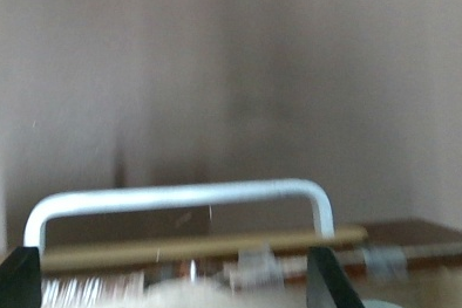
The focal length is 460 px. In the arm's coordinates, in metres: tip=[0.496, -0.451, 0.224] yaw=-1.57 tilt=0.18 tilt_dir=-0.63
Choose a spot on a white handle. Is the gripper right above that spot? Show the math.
White handle: pixel (70, 204)
Going straight down, the gripper lands at: (164, 173)
Offset right in the picture: about -0.069 m
Offset up in the picture: about -0.012 m
Picture right, in the arm's axes = (cos(yaw), sin(yaw)) = (cos(-1.57), sin(-1.57)) = (0.001, -1.000)
Picture up, in the arm's axes = (-sin(yaw), cos(yaw)) = (1.000, 0.001)
Move = offset right * picture right + offset up * picture up = -0.069 * (0.001, -1.000) + (-0.012) * (1.000, 0.001) = (-0.012, 0.069) m
Target = tip + move = (0.496, -0.451) + (-0.012, 0.069) = (0.484, -0.382) m
Length of the move = sqrt((-0.012)^2 + 0.069^2) = 0.070 m
Lined up (within 0.02 m)? 0.070 >= 0.02, so no
